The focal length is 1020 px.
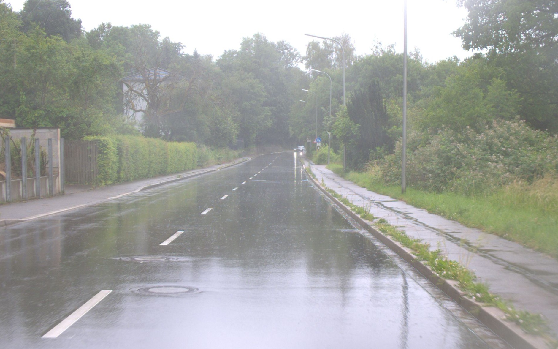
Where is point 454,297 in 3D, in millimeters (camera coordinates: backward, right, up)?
(-10892, 1877, -1304)

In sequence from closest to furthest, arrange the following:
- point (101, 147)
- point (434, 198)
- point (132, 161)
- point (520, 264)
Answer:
point (520, 264), point (434, 198), point (101, 147), point (132, 161)

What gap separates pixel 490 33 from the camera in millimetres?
41028

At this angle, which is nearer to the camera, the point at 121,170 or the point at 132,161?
the point at 121,170

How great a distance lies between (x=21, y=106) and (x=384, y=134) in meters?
22.0

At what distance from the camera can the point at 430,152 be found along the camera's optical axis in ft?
114

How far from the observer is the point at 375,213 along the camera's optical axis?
2287 centimetres

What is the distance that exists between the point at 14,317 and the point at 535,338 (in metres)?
4.71

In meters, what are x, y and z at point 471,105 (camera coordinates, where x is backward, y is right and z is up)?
(-33.28, 6.31, 2.24)

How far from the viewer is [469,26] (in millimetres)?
38898

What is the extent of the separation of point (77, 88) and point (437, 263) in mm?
36257

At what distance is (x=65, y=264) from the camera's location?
3707cm

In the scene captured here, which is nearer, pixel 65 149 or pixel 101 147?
pixel 65 149

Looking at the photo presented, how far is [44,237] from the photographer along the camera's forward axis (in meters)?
35.7

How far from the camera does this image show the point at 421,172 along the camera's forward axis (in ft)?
119

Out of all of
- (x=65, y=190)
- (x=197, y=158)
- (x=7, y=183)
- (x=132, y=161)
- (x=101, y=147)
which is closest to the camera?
(x=7, y=183)

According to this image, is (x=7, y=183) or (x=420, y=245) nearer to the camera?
(x=420, y=245)

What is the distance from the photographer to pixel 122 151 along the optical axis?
149 ft

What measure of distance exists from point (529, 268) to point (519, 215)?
7026mm

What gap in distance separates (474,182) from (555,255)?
585 inches

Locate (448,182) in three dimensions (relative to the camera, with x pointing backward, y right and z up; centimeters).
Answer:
(-3131, 520, -23)

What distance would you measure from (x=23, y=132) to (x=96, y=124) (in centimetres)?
869

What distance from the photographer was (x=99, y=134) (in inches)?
1800
